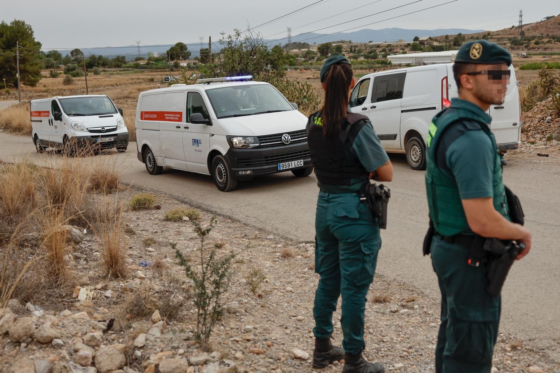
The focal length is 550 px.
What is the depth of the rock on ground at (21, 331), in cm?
360.2
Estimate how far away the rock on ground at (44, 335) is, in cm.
360.4
